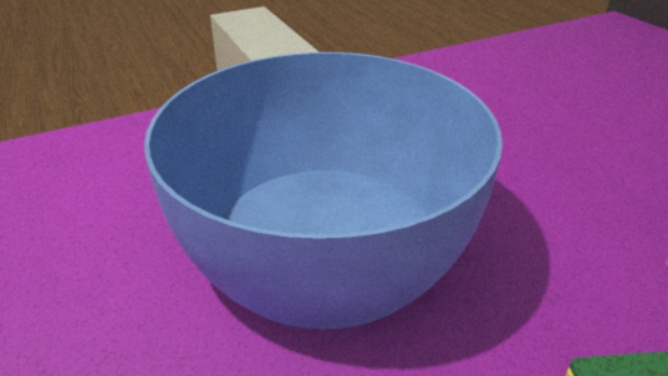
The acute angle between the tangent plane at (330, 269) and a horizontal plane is 86 deg.
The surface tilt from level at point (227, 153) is 70 deg.
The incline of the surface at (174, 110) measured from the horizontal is 88 deg.
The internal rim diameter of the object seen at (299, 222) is 0.20 m.
